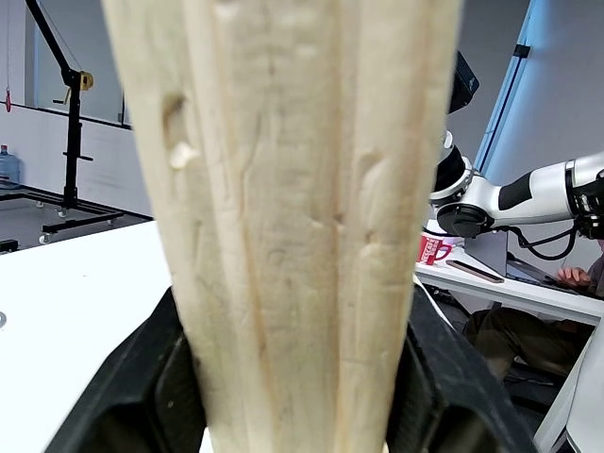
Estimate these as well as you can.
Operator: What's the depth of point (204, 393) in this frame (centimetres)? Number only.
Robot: 6.4
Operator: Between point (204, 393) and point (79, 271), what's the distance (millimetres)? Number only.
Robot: 399
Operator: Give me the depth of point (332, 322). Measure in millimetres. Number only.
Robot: 54
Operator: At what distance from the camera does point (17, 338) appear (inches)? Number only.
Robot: 9.6
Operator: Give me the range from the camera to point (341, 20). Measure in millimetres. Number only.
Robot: 36
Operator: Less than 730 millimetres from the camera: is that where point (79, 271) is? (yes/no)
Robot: yes
